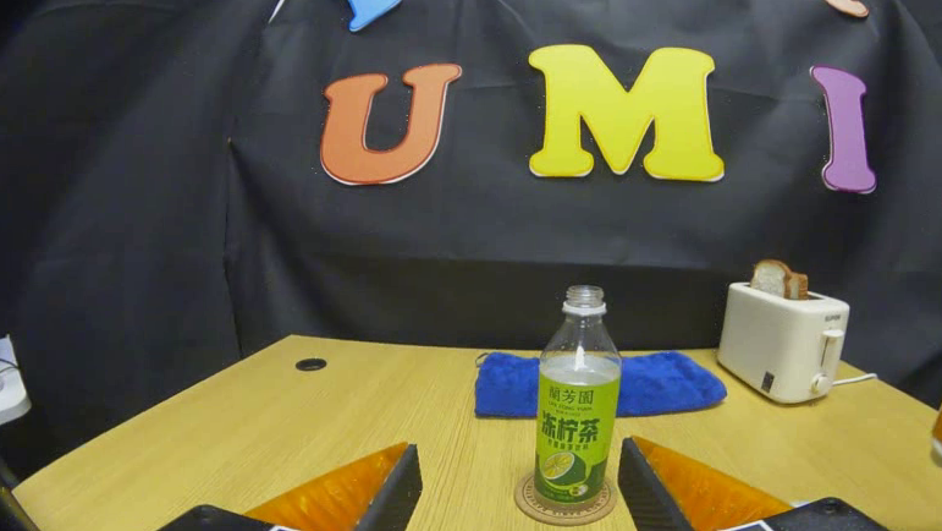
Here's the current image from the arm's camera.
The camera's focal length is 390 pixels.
Input: If the gripper picked up the bottle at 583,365, would it bring it closer to the camera or farther from the camera to place it at the blue cloth at 665,383?
Output: Farther
Input: To get the blue cloth at 665,383 onto the round coaster at 540,509, is the required image direction down or up?
Output: Down
Input: To bring the white toaster to the bottle, is the motion to the right or to the left in the image?
Output: Left
